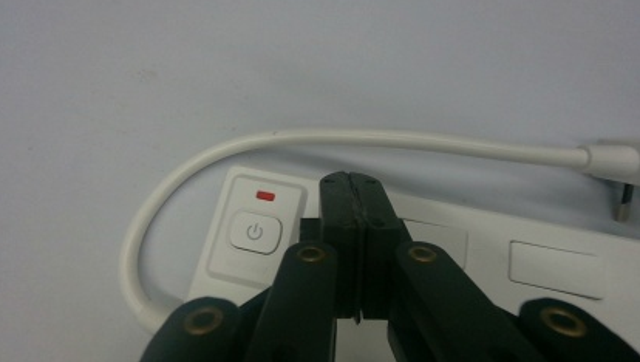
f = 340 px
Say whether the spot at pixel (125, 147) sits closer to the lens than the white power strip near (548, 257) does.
no

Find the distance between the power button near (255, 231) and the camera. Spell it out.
twelve centimetres

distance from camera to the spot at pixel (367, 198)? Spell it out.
nine centimetres

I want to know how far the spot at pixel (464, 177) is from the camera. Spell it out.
fifteen centimetres

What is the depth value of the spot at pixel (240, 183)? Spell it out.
thirteen centimetres

